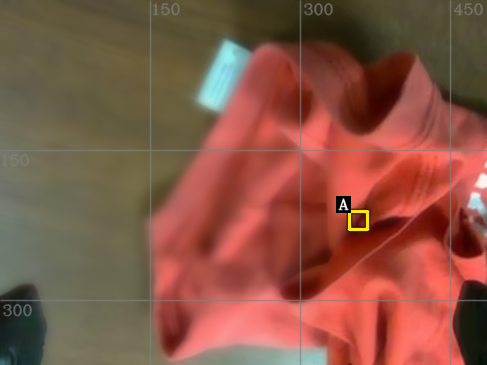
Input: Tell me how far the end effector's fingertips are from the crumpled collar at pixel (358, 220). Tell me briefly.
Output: The separation between the fingertips and the crumpled collar at pixel (358, 220) measures 12.4 cm.
